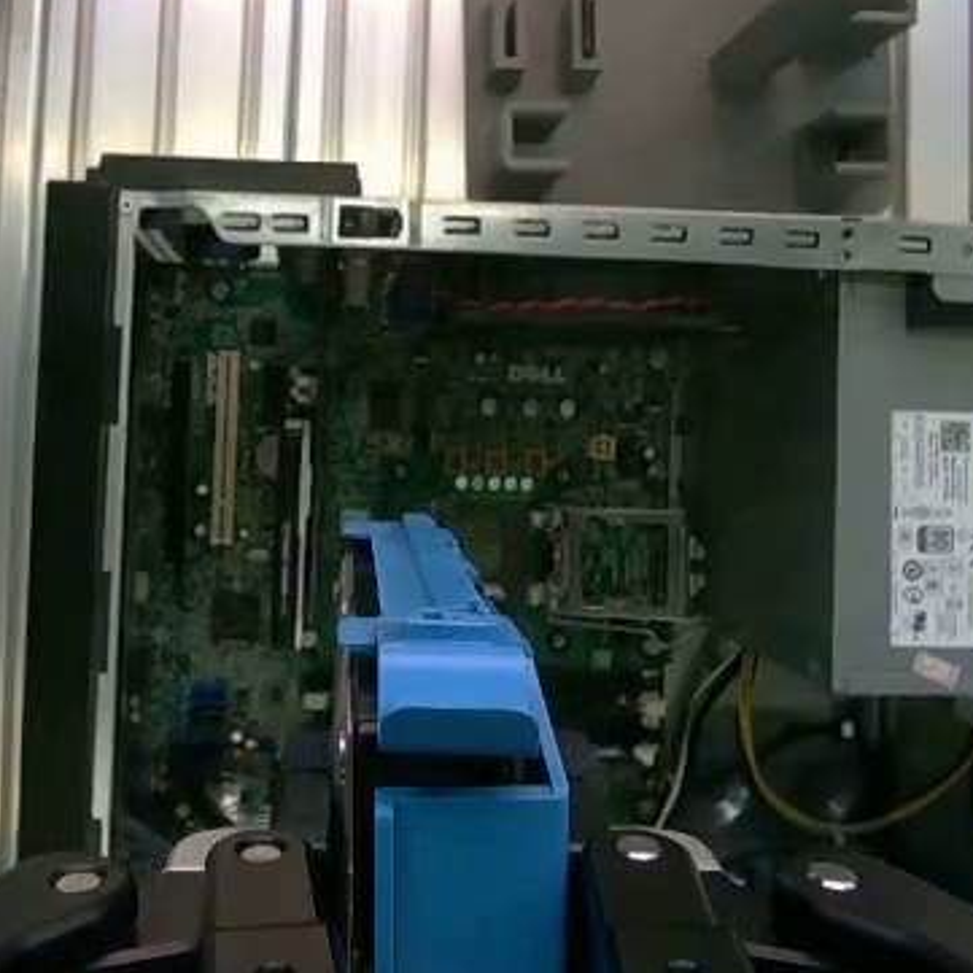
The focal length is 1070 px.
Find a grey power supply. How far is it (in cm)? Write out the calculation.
Location: (947, 491)
Endpoints: (884, 694), (890, 279)
Size in pixels = √((890 − 884)² + (694 − 279)²) = 415 px
Actual size ≈ 13.8 cm
Depth = focal length × actual size ÷ size in pixels = 1070 × 13.8 ÷ 415 = 35.6 cm
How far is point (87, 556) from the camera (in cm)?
32.5
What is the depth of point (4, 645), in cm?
49.2
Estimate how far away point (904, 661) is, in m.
0.350
